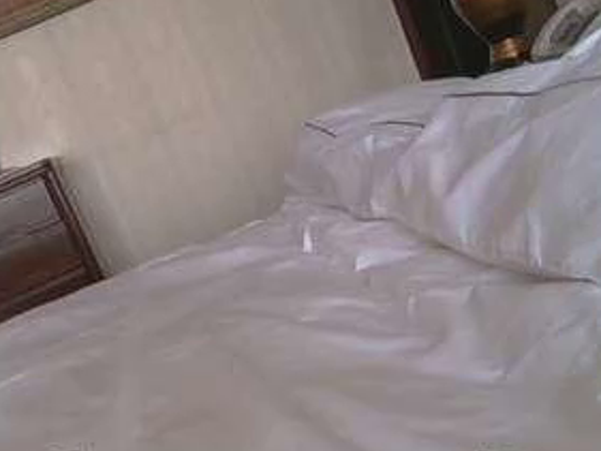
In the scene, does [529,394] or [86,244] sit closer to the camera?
[529,394]

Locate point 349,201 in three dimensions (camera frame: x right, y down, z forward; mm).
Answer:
(70, -32, 1231)

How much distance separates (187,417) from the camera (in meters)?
0.660

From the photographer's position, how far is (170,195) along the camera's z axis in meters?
3.498

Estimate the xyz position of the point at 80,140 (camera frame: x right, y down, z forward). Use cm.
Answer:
(-89.8, -34.6, 339.8)

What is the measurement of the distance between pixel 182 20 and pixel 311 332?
287.4cm

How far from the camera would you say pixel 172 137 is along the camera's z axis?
11.422ft

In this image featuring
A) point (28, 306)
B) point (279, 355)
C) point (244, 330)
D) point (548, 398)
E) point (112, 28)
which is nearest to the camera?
point (548, 398)

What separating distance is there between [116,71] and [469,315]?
116.04 inches

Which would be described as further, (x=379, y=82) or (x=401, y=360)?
(x=379, y=82)

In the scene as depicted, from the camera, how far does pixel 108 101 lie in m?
3.409

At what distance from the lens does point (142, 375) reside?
0.800 m

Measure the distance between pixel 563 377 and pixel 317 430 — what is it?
164 mm

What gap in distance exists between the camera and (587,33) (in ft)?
6.642

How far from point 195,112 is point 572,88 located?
2.857 meters

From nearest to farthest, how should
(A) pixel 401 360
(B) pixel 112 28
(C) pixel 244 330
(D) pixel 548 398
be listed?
1. (D) pixel 548 398
2. (A) pixel 401 360
3. (C) pixel 244 330
4. (B) pixel 112 28

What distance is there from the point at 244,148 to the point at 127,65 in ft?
1.932

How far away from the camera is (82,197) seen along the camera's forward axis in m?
3.418

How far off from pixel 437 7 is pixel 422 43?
155mm

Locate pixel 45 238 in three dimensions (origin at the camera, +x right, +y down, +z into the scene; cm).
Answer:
(-91.2, 4.8, 296.0)

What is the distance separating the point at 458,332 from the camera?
0.663m

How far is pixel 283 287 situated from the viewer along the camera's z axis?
0.936 meters
